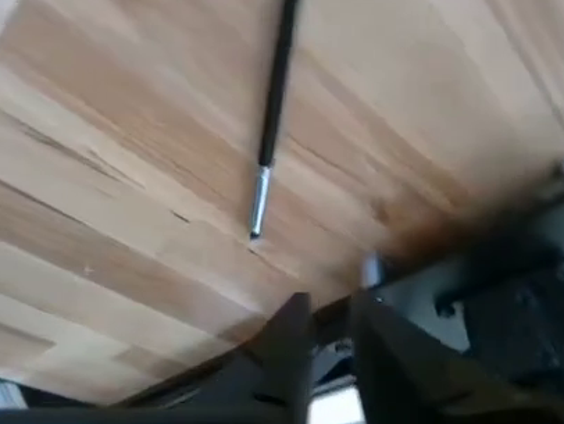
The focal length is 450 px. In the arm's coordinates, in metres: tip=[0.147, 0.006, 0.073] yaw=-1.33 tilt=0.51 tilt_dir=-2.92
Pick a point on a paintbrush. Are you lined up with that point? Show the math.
Paintbrush: pixel (274, 106)
Where the gripper would land: (325, 99)
Offset right in the picture ~ -0.018 m
Offset up in the picture ~ -0.002 m
Picture right, in the arm's axes = (cos(yaw), sin(yaw)) = (cos(-1.33), sin(-1.33)) = (0.238, -0.971)
Picture up, in the arm's axes = (-sin(yaw), cos(yaw)) = (0.971, 0.238)
Move = offset right * picture right + offset up * picture up = -0.018 * (0.238, -0.971) + (-0.002) * (0.971, 0.238) = (-0.006, 0.017) m
Goal = tip + move = (0.147, 0.006) + (-0.006, 0.017) = (0.141, 0.023) m
Distance to move = sqrt((-0.006)**2 + 0.017**2) = 0.018 m
Lined up (within 0.02 m)? 0.018 < 0.02, so yes
